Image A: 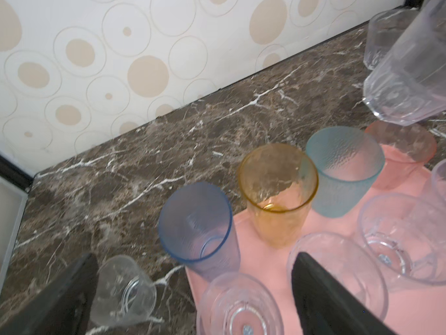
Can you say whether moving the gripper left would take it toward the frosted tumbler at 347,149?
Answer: no
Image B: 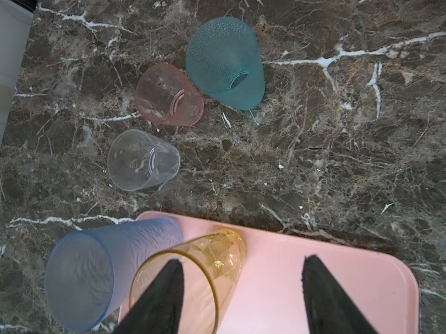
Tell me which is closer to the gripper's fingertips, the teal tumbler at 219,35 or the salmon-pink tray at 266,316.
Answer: the teal tumbler
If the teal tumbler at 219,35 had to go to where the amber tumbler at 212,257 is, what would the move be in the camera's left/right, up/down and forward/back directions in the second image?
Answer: 0.3 cm left, 20.7 cm down, 3.7 cm back
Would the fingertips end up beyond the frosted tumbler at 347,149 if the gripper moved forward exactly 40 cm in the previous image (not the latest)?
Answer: yes
